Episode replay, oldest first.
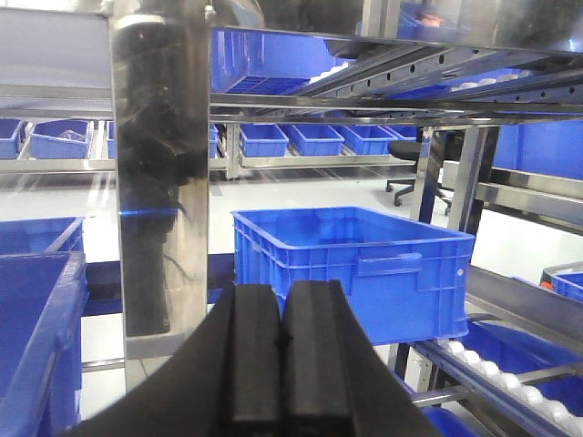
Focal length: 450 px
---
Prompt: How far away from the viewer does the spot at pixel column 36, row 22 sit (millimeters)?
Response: Depth: 200 mm.

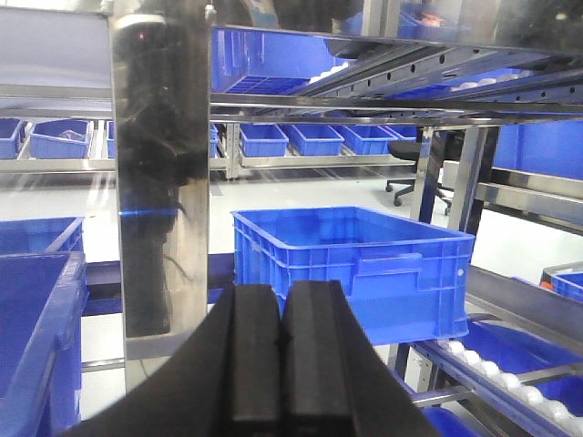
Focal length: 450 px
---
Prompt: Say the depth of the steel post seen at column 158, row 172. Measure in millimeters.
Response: Somewhere near 192 mm.

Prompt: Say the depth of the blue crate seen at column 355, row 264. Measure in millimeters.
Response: The blue crate seen at column 355, row 264 sits about 653 mm away.

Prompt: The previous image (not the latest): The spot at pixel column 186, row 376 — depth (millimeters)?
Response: It's about 79 mm away.

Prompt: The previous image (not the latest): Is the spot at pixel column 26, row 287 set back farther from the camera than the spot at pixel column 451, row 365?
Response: no

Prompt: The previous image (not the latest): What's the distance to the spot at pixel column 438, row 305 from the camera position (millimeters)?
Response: 706 mm from the camera.

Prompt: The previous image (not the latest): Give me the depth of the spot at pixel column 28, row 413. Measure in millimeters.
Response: Looks like 234 mm.

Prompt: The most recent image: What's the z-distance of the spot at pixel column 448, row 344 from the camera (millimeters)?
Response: Roughly 714 mm.

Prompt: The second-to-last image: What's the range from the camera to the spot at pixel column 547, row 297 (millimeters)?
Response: 863 mm.

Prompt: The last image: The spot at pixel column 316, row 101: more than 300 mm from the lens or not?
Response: yes

